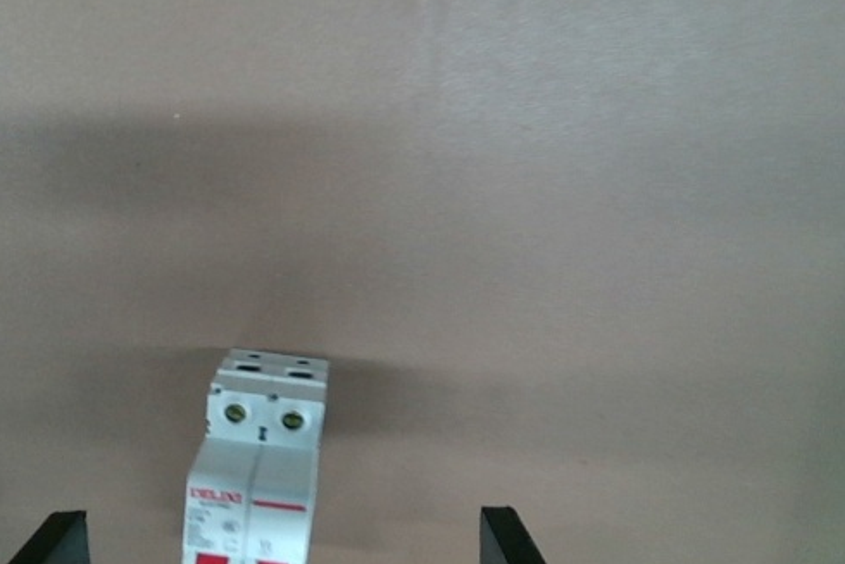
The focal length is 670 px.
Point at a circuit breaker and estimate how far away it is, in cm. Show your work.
Position in the image: (256, 488)
Endpoints: (186, 484), (314, 499)
Span in pixels = sqrt((314 - 186)^2 + (499 - 484)^2) = 129 px
True span: about 3.7 cm
Depth = focal length * true span / span in pixels = 670 * 3.7 / 129 = 19.2 cm
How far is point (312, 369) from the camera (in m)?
0.236
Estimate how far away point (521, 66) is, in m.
0.219
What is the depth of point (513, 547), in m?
0.128
